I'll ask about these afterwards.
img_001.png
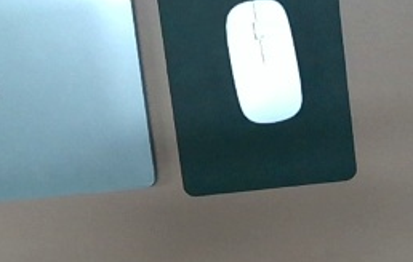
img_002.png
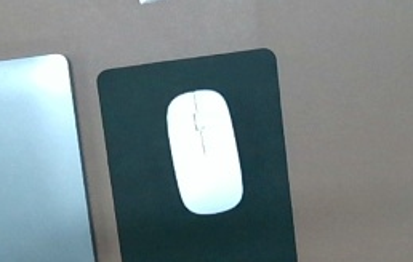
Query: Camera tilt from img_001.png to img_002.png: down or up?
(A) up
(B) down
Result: (A)
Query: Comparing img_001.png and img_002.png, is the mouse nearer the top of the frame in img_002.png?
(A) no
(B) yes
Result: (A)
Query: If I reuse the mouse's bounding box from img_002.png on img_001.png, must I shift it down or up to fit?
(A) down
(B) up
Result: (B)
